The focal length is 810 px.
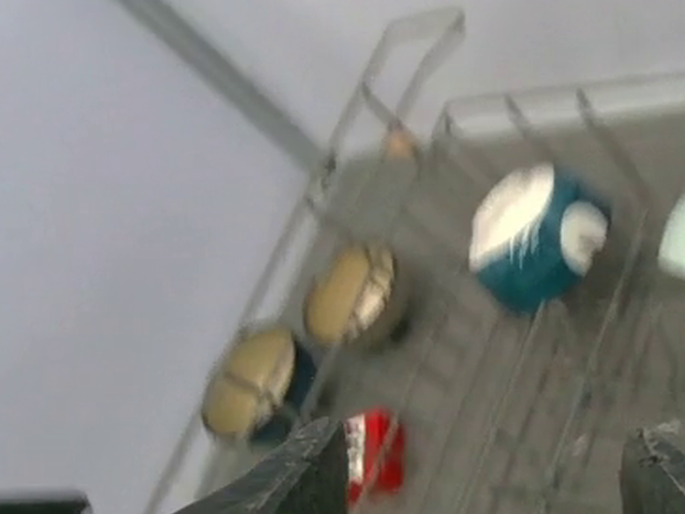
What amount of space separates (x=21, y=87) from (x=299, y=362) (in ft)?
1.24

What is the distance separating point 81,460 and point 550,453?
1.676 ft

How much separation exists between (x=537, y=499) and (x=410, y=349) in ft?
0.73

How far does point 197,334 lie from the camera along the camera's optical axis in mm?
969

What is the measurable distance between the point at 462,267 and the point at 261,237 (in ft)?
1.11

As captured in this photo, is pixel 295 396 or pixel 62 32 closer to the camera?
pixel 295 396

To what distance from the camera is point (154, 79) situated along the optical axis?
3.121ft

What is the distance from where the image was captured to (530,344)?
65.5cm

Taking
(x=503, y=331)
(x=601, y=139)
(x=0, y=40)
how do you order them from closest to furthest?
(x=503, y=331) → (x=601, y=139) → (x=0, y=40)

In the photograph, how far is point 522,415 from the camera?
62.3 cm

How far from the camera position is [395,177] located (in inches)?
36.56

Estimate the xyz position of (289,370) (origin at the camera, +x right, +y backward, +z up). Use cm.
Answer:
(-4.4, -75.1, -10.4)

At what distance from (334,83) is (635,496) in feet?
2.79

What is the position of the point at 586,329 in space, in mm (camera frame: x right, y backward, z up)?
(194, -625, -57)

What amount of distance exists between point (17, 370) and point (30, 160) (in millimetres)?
203

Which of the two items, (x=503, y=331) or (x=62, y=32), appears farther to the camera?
(x=62, y=32)

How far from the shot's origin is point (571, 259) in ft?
1.79

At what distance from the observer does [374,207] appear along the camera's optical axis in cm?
92.5

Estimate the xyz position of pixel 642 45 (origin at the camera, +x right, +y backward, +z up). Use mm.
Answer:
(261, -691, 184)

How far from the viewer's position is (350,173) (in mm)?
998

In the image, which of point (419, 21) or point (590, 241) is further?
point (419, 21)

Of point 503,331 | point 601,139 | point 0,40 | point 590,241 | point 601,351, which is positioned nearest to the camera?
point 590,241

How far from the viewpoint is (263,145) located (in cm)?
104.0
